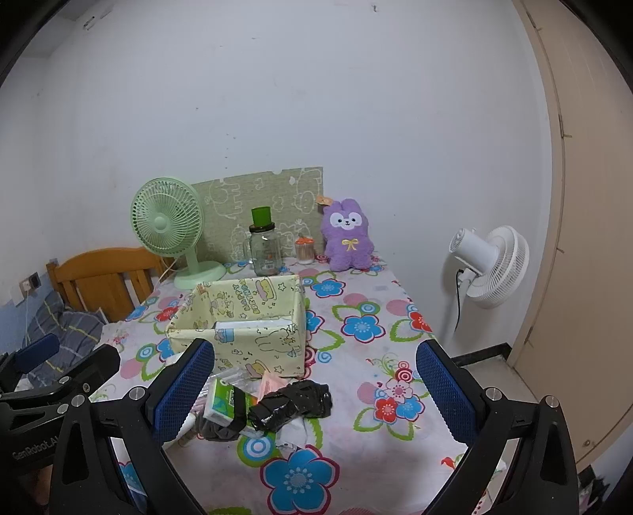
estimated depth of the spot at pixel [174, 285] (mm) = 665
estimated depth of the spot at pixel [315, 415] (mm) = 256
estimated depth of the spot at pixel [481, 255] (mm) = 621
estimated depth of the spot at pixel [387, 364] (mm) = 342
